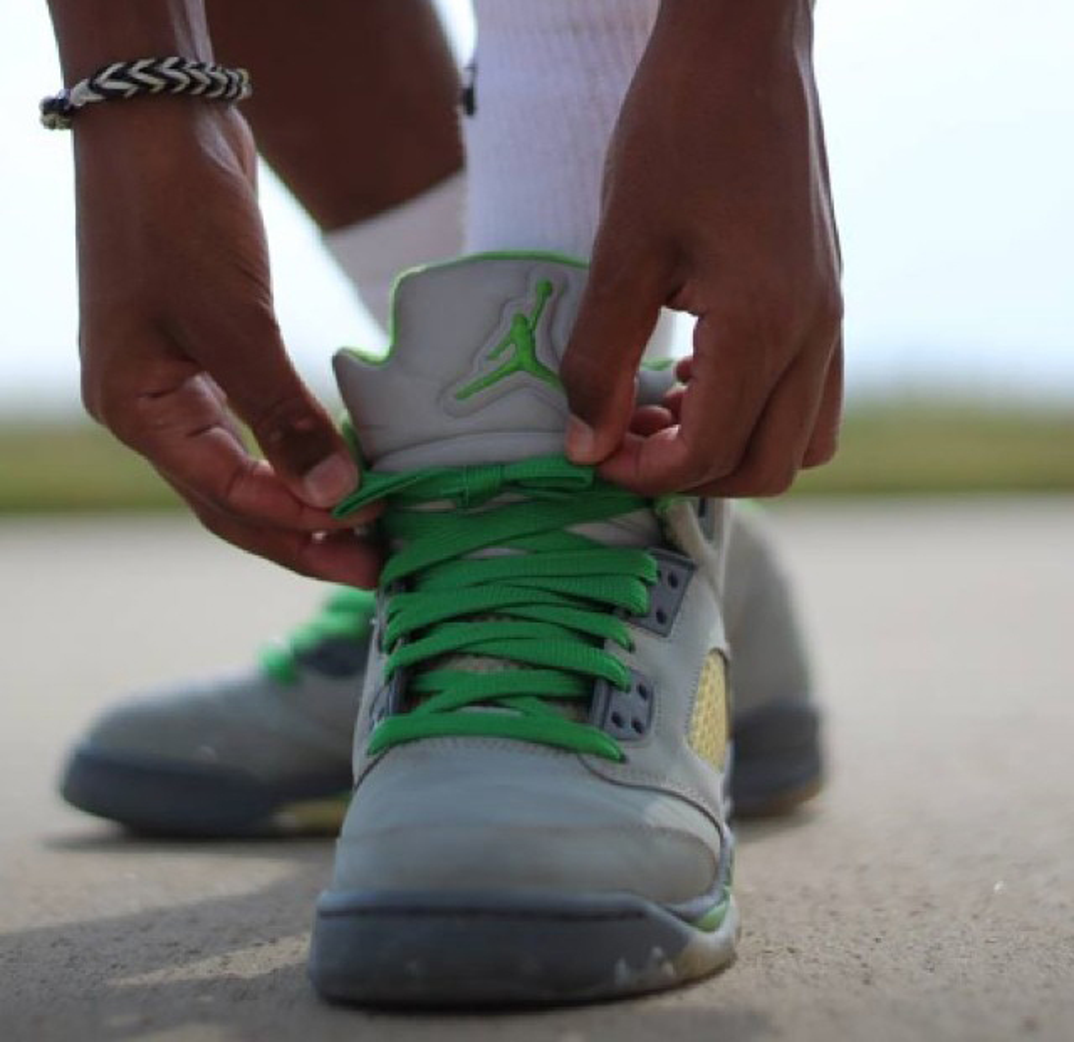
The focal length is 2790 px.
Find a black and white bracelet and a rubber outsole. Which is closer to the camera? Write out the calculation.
Black and white bracelet: at (146, 84), depth ≈ 82.6 cm
Rubber outsole: at (323, 796), depth ≈ 104.2 cm
Compare the depths: 82.6 < 104.2
Closer: black and white bracelet
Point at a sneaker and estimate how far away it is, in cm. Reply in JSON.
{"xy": [316, 707], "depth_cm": 105.1}
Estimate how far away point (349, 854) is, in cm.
79.6
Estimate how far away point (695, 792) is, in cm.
83.4
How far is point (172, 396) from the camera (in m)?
0.835
